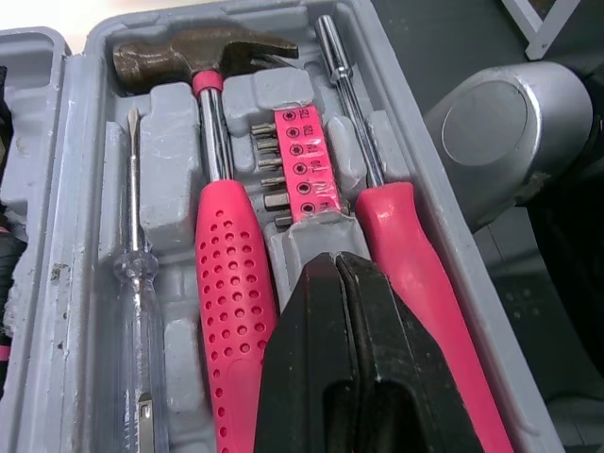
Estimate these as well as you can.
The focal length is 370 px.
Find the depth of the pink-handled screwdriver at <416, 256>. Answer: 4.4 inches.
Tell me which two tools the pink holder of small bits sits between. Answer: The bit holder sits between the hammer and the pink-handled driver.
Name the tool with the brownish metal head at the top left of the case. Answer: It is a claw hammer with a pink handle.
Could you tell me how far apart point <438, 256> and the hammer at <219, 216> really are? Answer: 2.8 inches.
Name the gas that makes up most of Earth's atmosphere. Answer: Nitrogen
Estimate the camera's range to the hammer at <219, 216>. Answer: 4.5 inches.
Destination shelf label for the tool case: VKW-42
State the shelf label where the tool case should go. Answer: VKW-42
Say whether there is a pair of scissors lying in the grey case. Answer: No, there isn't.
